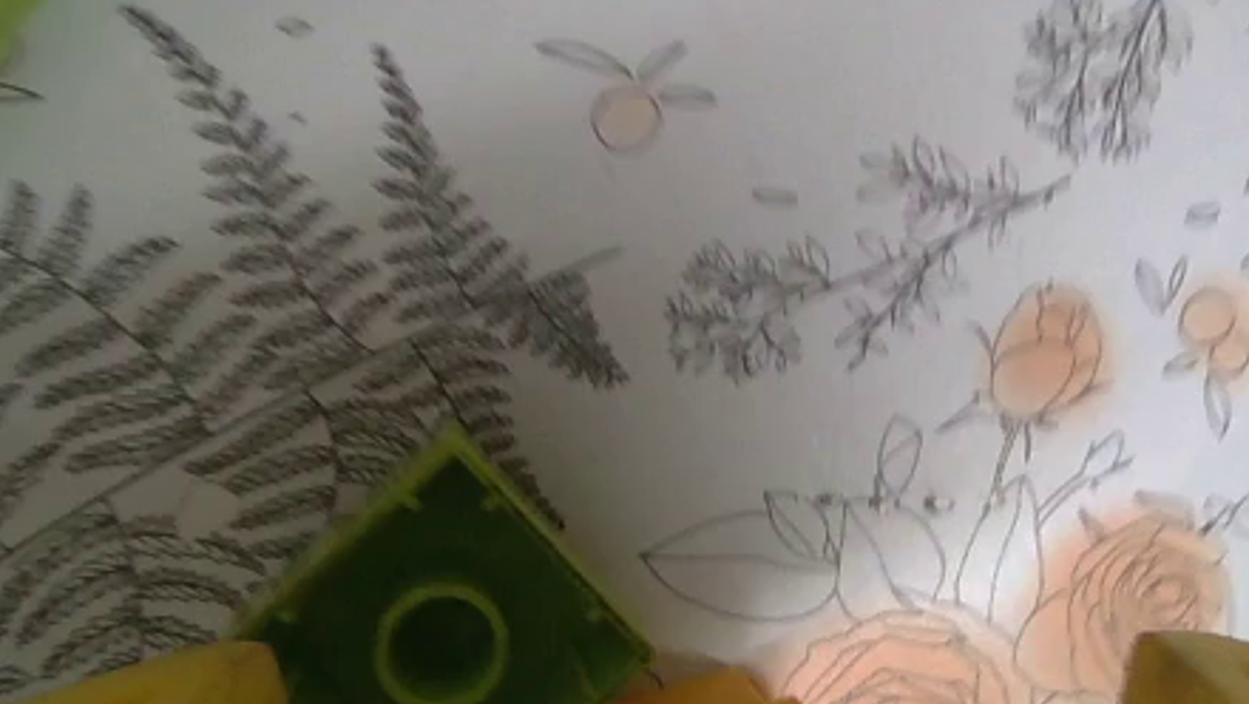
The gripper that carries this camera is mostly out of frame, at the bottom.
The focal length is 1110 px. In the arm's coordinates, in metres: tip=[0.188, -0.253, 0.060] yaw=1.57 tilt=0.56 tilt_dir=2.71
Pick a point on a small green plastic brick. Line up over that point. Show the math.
Small green plastic brick: at (449, 648)
Where the gripper would land: (648, 622)
Error right in the picture ≈ -0.021 m
Error up in the picture ≈ -0.001 m
Picture right, in the arm's axes = (cos(yaw), sin(yaw)) = (cos(1.57), sin(1.57)) = (0.001, 1.000)
Picture up, in the arm's axes = (-sin(yaw), cos(yaw)) = (-1.000, 0.001)
Move = error right · picture right + error up · picture up = -0.021 · (0.001, 1.000) + (-0.001) · (-1.000, 0.001) = (0.001, -0.021) m
Target = tip + move = (0.188, -0.253) + (0.001, -0.021) = (0.189, -0.274) m
Distance to move = √(0.001² + (-0.021)²) = 0.021 m
Lined up already (within 0.02 m)? 0.021 ≥ 0.02, so no
